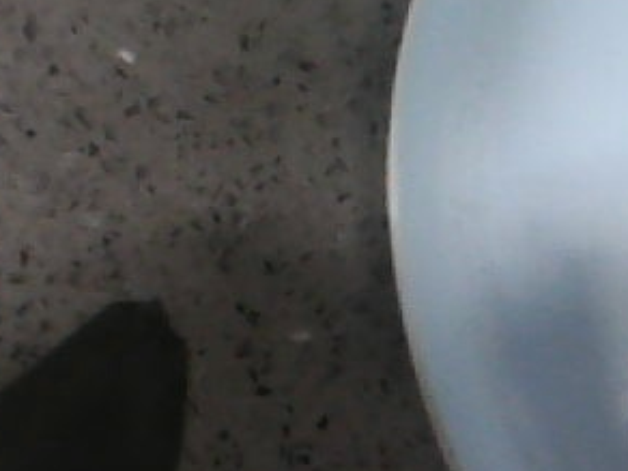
nearer item, point (x=164, y=334) vs point (x=433, y=411): point (x=164, y=334)
distance from camera to point (x=596, y=76): 16 centimeters
depth reading for point (x=78, y=315): 16 centimeters
point (x=106, y=207) depth: 16 centimeters
depth reading for point (x=414, y=280): 15 centimeters
depth of point (x=95, y=250): 16 centimeters
